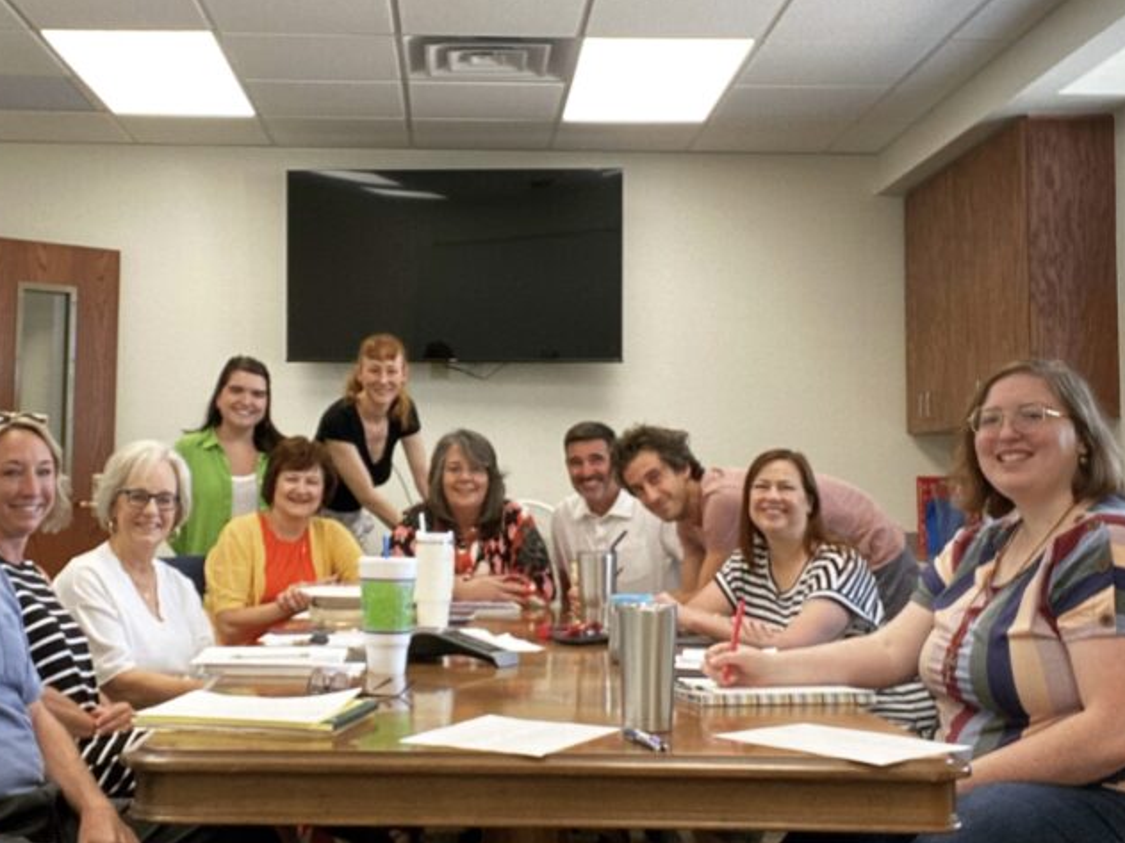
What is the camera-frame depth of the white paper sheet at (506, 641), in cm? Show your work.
Edges: (466, 627), (537, 653)
Actual size parallel to the image plane ≈ 13.8 cm
Size in the image = √((537 − 466)² + (653 − 627)²) = 76 px
Focal length ≈ 1200 px
Depth = focal length × actual size / size in the image = 1200 × 13.8 / 76 = 217.9 cm
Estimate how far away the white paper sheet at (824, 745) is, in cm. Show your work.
Edges: (730, 731), (950, 762)
Actual size parallel to the image plane ≈ 23.7 cm
Size in the image = √((950 − 730)² + (762 − 731)²) = 222 px
Depth = focal length × actual size / size in the image = 1200 × 23.7 / 222 = 128.1 cm
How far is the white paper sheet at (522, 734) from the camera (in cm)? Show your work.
Edges: (402, 743), (617, 727)
Actual size parallel to the image plane ≈ 23.4 cm
Size in the image = √((617 − 402)² + (743 − 727)²) = 216 px
Depth = focal length × actual size / size in the image = 1200 × 23.4 / 216 = 130.0 cm
